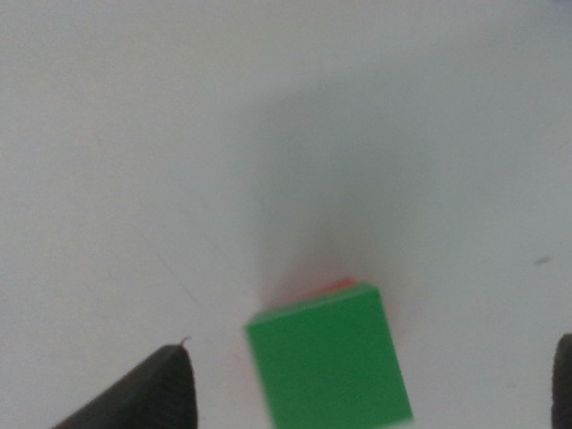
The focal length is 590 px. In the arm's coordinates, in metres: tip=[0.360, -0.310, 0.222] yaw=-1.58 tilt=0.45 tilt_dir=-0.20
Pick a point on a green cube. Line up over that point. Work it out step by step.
Green cube: at (328, 370)
Where the gripper would land: (349, 332)
Gap right in the image ≈ -0.007 m
Gap up in the image ≈ -0.012 m
Image right, in the arm's axes = (cos(yaw), sin(yaw)) = (cos(-1.58), sin(-1.58)) = (-0.009, -1.000)
Image up, in the arm's axes = (-sin(yaw), cos(yaw)) = (1.000, -0.009)
Move = gap right × image right + gap up × image up = -0.007 × (-0.009, -1.000) + (-0.012) × (1.000, -0.009) = (-0.012, 0.007) m
Goal = tip + move = (0.360, -0.310) + (-0.012, 0.007) = (0.348, -0.303) m
Length of the move = √((-0.012)² + 0.007²) = 0.014 m
Lined up already (within 0.02 m)? 0.014 < 0.02, so yes
